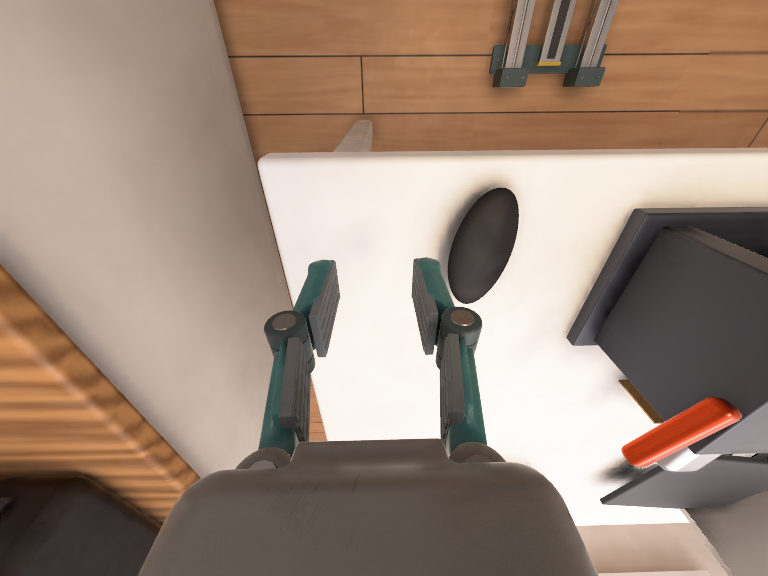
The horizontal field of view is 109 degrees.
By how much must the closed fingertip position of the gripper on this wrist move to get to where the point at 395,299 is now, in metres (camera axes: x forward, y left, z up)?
(0.140, -0.016, -0.009)

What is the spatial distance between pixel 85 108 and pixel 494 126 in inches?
35.71

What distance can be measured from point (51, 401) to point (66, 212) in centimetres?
23.1

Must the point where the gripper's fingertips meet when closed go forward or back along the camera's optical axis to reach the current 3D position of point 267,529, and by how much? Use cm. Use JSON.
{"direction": "back", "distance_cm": 9.3}

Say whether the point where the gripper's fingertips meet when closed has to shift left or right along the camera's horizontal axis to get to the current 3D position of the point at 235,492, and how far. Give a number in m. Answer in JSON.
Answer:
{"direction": "left", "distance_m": 0.021}

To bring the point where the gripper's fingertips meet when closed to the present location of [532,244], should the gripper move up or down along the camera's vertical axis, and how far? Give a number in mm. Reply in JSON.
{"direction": "up", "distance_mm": 42}

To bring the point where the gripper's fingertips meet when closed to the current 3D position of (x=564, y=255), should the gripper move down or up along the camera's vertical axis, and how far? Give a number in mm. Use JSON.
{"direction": "up", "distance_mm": 33}

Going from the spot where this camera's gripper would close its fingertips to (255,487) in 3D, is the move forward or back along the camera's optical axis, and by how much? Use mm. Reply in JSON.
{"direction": "back", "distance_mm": 88}

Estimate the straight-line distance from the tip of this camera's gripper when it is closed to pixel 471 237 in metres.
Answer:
0.11

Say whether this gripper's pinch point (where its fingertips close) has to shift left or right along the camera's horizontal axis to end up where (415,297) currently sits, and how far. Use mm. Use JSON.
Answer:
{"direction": "right", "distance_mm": 20}

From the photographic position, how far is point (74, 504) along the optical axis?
0.41 metres

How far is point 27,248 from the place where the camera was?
30.5 centimetres

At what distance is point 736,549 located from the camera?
490 mm

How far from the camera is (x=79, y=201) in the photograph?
35.9 centimetres

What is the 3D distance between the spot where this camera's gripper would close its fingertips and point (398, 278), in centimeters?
12.7

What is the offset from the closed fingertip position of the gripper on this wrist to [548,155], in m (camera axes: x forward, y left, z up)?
(0.069, -0.127, 0.102)

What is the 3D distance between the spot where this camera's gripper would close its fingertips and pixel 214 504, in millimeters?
99

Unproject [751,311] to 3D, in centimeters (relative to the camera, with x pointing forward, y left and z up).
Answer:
(16.8, -22.5, -1.4)

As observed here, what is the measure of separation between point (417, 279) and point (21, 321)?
16.10 inches

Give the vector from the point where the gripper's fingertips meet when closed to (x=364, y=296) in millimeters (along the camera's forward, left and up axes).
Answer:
(137, 15, -5)
